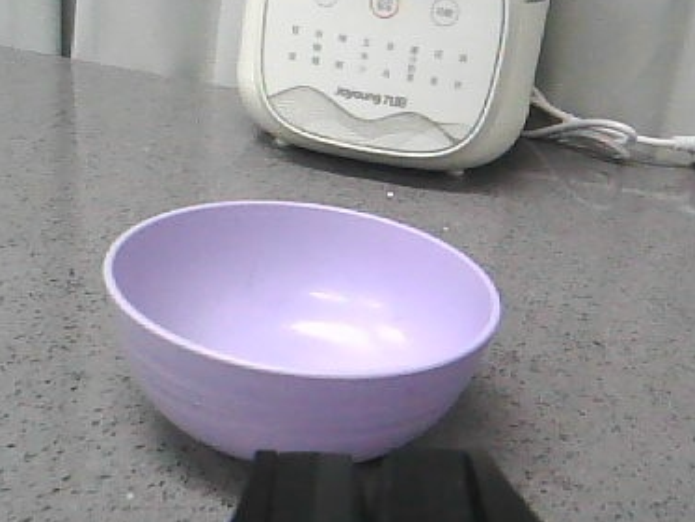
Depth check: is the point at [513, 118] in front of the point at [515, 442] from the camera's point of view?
No
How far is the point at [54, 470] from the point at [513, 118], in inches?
~16.0 in
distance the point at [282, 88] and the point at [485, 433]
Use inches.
~12.3 in
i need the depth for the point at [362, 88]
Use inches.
~22.7 in
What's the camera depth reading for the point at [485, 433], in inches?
~13.6 in
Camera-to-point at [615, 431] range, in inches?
~14.1 in
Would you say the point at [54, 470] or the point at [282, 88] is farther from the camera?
The point at [282, 88]
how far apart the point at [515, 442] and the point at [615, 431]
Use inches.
~1.8 in
